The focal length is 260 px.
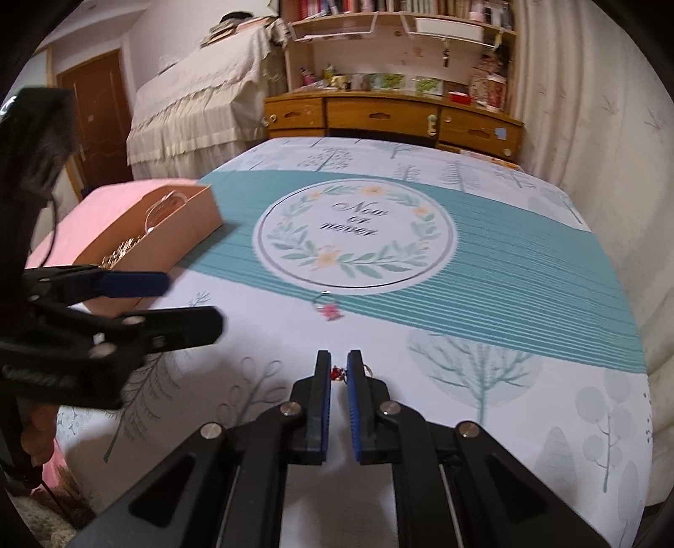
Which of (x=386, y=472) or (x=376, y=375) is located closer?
(x=386, y=472)

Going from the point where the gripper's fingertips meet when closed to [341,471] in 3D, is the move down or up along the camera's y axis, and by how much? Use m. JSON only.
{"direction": "down", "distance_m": 0.053}

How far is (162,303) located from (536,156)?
3.574 feet

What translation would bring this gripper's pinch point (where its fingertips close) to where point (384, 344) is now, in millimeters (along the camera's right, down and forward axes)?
(28, -3, 26)

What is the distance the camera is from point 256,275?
203mm

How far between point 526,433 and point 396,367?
0.310ft

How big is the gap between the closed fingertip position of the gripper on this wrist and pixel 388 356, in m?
0.035

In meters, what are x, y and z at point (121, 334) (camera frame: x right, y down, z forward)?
(-0.074, 0.015, 0.064)

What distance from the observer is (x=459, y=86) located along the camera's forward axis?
3.189 ft

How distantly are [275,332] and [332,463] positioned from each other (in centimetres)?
9.1

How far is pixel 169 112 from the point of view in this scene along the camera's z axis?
114.1 centimetres

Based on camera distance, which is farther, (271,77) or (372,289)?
(271,77)

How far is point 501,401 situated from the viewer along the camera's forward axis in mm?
120

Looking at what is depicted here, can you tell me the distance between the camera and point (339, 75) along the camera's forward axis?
1.172 m

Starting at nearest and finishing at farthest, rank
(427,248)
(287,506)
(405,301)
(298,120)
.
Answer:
(287,506) < (405,301) < (427,248) < (298,120)

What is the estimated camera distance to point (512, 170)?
371 mm

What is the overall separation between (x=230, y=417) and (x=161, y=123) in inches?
78.30

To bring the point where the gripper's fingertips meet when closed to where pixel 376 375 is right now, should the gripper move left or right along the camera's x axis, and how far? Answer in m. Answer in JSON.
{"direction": "right", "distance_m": 0.021}

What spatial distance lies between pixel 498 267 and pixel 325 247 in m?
0.156

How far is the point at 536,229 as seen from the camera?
0.776ft

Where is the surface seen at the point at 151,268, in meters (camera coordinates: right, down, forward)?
(-0.178, -0.021, 0.198)

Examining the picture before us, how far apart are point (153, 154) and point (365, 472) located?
2.165 meters

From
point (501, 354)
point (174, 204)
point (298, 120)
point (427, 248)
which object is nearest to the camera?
point (501, 354)

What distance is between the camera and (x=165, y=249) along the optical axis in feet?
0.681

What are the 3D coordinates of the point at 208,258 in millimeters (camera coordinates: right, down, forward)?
(-125, -31, 226)

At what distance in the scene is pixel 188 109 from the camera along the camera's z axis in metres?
1.064
